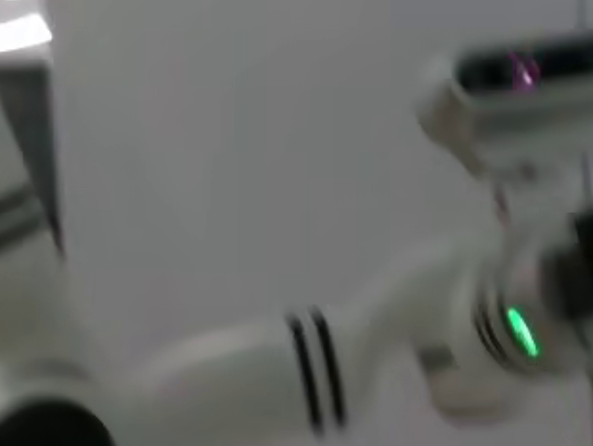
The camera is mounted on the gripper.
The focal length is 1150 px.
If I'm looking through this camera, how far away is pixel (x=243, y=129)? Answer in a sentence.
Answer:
The camera is separated from pixel (x=243, y=129) by 0.812 m.
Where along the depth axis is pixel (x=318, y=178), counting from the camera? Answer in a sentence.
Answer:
The distance between the lens and pixel (x=318, y=178) is 0.811 m.
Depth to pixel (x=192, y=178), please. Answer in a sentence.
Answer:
The depth at pixel (x=192, y=178) is 0.814 m.
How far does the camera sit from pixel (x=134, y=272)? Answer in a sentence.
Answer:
The depth of pixel (x=134, y=272) is 0.817 m.
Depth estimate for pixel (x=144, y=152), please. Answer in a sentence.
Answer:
Pixel (x=144, y=152) lies at roughly 0.815 m from the camera.
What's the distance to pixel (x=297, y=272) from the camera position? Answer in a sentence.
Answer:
In camera coordinates, pixel (x=297, y=272) has a depth of 0.812 m.
